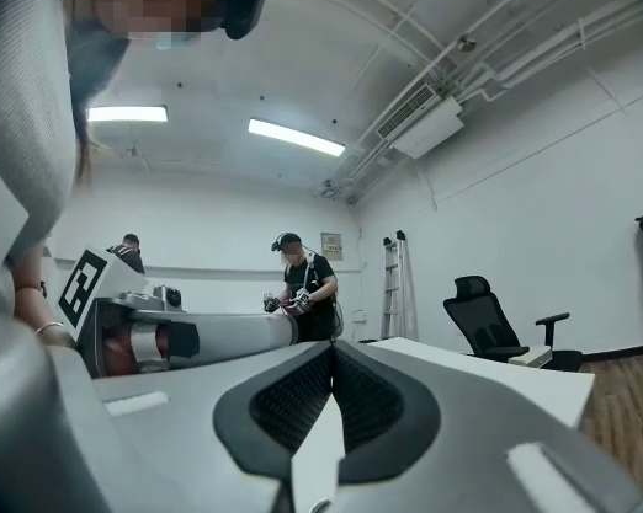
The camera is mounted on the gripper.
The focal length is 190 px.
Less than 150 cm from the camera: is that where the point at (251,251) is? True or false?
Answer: false
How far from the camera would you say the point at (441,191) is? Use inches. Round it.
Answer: around 81 in
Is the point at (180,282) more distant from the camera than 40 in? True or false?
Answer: true
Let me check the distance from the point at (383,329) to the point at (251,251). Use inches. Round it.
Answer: around 89 in
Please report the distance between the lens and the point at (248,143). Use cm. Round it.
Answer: around 241 cm
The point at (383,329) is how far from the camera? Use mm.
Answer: around 2526 mm
